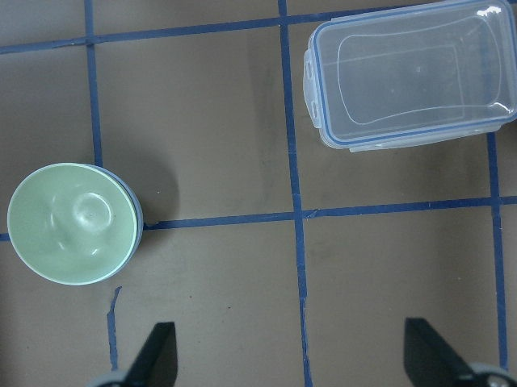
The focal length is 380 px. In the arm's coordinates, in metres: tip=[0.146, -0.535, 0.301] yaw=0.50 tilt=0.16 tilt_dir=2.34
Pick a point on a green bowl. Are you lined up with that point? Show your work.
Green bowl: pixel (74, 215)
Spot straight below the gripper: (281, 249)
Offset right in the image ≈ -0.254 m
Offset up in the image ≈ 0.048 m
Image right, in the arm's axes = (cos(yaw), sin(yaw)) = (cos(0.50), sin(0.50)) = (0.878, 0.479)
Image up, in the arm's axes = (-sin(yaw), cos(yaw)) = (-0.479, 0.878)
Move = offset right * image right + offset up * image up = -0.254 * (0.878, 0.479) + 0.048 * (-0.479, 0.878) = (-0.246, -0.080) m
Target = tip + move = (0.146, -0.535) + (-0.246, -0.080) = (-0.100, -0.615) m
Length of the move = sqrt((-0.246)^2 + (-0.080)^2) = 0.259 m
Lined up (within 0.02 m)? 0.259 >= 0.02, so no
